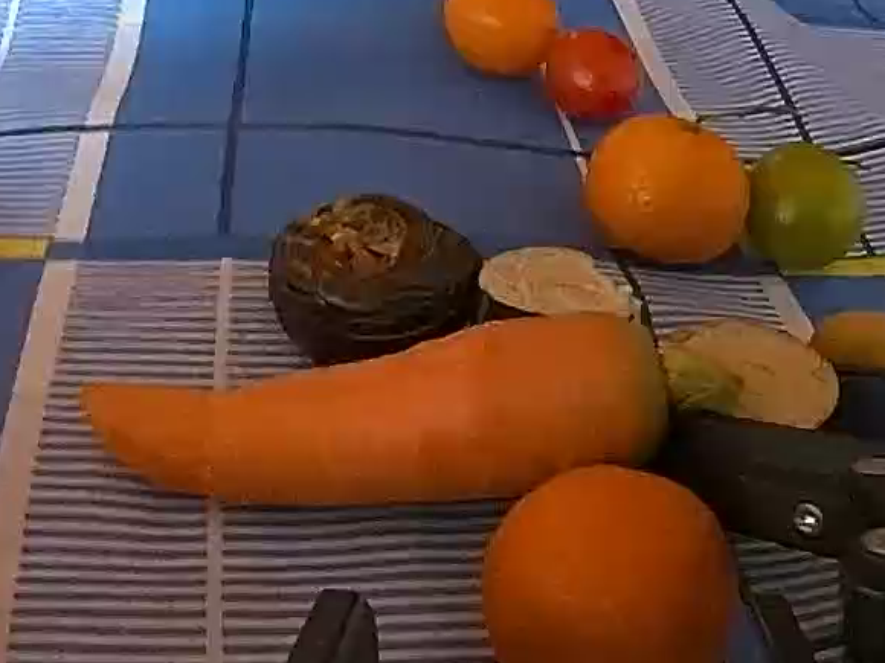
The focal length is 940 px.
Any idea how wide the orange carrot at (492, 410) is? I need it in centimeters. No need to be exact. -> I'd say 2 centimeters.
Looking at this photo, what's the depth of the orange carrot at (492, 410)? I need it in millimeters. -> 142 millimeters.
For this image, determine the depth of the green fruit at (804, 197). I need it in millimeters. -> It's 227 millimeters away.
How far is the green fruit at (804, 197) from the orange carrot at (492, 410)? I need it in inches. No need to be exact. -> Estimated: 5 inches.
